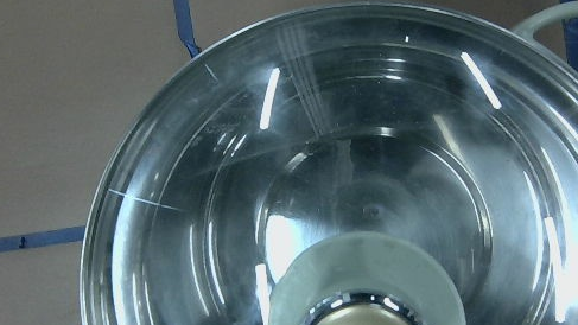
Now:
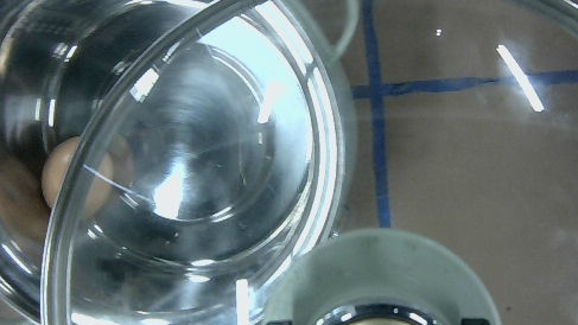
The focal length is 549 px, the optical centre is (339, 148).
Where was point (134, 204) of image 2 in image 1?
out of view
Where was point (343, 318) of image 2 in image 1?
moved
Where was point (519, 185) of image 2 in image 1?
out of view
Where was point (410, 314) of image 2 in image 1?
moved
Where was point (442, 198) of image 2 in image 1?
out of view
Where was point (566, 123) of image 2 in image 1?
out of view
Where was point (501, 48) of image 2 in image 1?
out of view
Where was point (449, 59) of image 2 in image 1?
out of view
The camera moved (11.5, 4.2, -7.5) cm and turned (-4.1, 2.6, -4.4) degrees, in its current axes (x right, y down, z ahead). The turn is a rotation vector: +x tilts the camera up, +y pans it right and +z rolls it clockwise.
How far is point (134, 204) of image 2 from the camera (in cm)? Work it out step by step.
Same point in image 1: out of view, so can't triangulate
Depth ≈ 39.1 cm
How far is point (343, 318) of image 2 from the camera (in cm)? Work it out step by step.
Same point in image 1: it moved, so can't triangulate
Depth ≈ 14.0 cm
